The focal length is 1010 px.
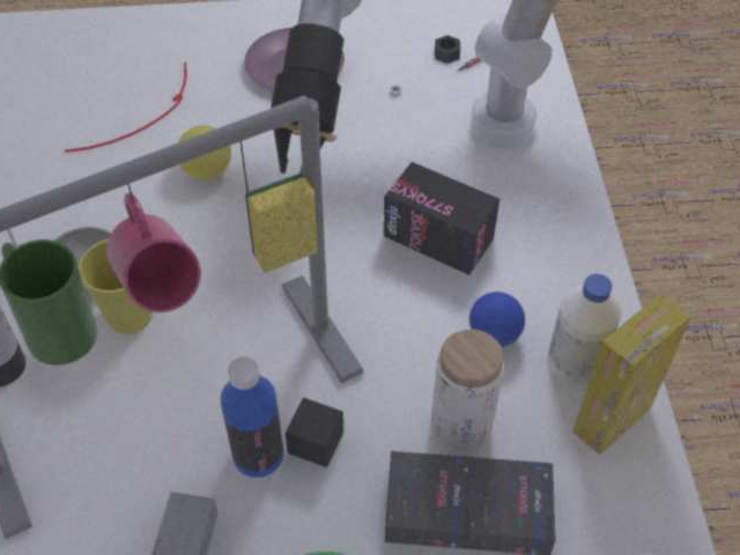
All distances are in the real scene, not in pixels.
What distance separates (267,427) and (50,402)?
29.7cm

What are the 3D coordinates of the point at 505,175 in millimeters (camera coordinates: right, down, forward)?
(186, -140, 1388)

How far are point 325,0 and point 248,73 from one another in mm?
306

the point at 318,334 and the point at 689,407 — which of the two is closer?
the point at 318,334

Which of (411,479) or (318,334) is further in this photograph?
(318,334)

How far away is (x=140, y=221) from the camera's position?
0.91m

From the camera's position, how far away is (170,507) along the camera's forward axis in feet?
3.43

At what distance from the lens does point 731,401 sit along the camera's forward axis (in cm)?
197.9

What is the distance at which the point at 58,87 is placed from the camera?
58.89 inches

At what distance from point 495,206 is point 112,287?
48.2 centimetres

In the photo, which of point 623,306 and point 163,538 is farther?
point 623,306

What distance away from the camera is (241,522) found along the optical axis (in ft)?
3.53

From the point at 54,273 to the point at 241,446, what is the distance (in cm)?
27.3

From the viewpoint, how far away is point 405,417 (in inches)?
45.46

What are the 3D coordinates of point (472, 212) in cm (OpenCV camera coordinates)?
(12.6, -8.0, 124.0)

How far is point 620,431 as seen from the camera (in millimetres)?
1124

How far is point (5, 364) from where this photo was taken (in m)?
1.15

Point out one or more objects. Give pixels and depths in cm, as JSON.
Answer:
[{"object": "mug", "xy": [56, 316], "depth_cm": 87.5}, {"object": "nut", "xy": [448, 49], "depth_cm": 154.8}, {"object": "box", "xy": [629, 372], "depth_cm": 99.3}]
